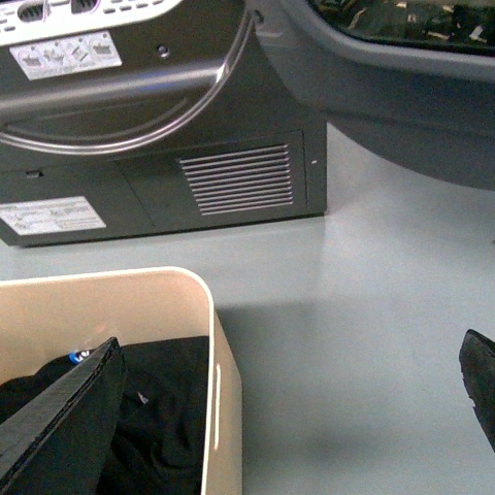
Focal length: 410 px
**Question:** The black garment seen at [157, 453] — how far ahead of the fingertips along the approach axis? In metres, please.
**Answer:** 0.208

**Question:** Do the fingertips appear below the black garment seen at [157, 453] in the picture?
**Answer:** no

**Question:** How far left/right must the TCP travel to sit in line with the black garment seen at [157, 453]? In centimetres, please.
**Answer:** left 11.1

